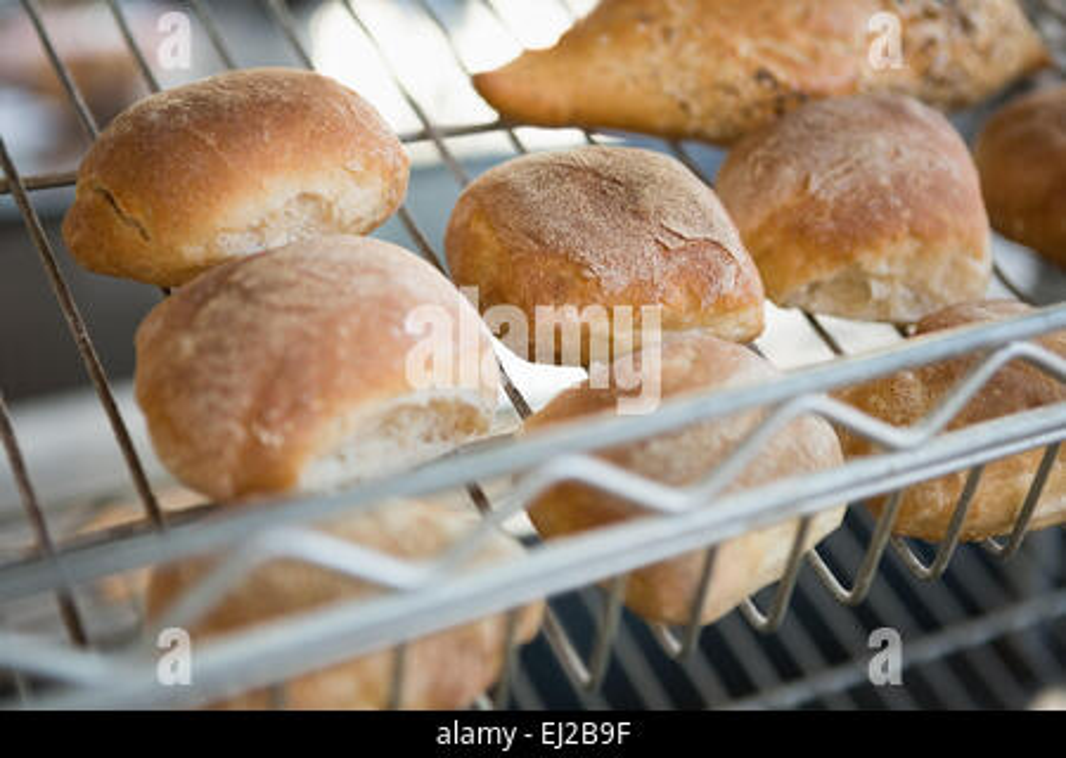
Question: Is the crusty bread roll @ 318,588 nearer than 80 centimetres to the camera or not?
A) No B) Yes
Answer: B) Yes

